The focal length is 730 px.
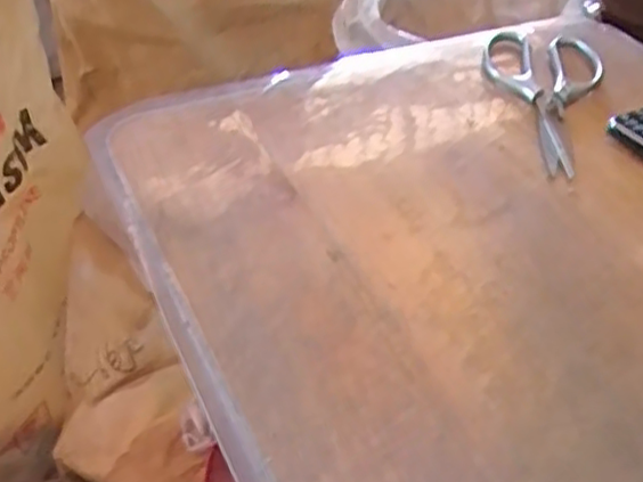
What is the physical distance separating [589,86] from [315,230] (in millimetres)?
287

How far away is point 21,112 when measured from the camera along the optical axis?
825 millimetres

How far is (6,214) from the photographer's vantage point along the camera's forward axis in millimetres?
804

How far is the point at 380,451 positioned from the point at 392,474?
0.013 metres

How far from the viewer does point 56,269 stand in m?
0.921

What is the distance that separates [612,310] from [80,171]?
2.305ft

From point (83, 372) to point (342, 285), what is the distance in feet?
1.749

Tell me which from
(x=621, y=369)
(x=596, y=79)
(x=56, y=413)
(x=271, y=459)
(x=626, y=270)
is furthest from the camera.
(x=56, y=413)

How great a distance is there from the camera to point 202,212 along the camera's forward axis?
45.1 centimetres

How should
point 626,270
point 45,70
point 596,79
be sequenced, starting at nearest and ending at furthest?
point 626,270
point 596,79
point 45,70

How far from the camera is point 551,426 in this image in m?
0.350

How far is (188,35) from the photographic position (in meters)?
0.878

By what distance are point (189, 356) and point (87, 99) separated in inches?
27.90

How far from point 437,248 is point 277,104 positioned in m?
0.195

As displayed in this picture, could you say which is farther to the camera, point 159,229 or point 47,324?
point 47,324

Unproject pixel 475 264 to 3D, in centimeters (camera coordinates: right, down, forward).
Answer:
(9.2, 1.4, 43.3)

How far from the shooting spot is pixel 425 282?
1.386ft

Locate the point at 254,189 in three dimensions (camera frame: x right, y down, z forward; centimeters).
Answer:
(-4.3, -3.3, 47.2)

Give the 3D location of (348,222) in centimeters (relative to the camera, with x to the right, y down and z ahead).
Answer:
(1.7, -1.1, 45.7)

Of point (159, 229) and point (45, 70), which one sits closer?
point (159, 229)

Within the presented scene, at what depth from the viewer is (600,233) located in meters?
0.463

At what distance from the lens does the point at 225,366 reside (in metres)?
0.368
